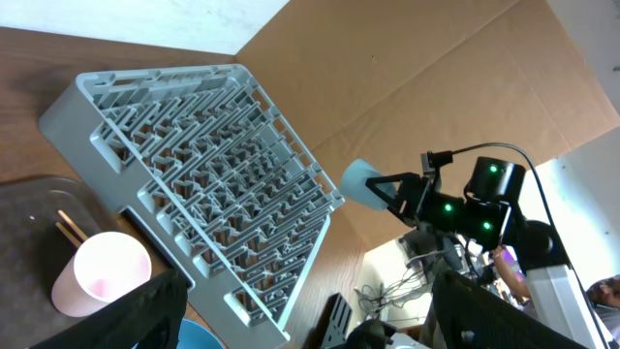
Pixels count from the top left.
1. What is the forward (approach-axis) distance from the jaw tips to the pale-pink cup seen at 107,269? Use millimetres.
Around 185 millimetres
2. distance left right from fingers to the pale-pink cup seen at 107,269? Use millimetres.
Left by 221 millimetres
